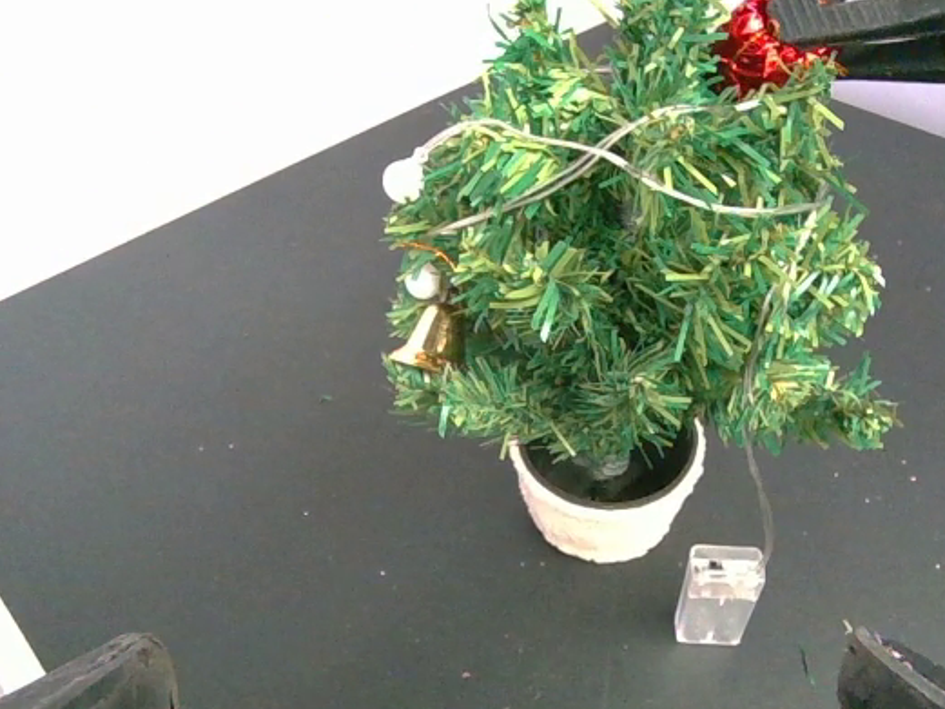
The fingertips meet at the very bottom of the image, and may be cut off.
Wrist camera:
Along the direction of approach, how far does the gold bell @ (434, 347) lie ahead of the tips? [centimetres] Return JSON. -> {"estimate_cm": 20.4}
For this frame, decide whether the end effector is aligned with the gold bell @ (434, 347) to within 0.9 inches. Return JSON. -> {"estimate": false}
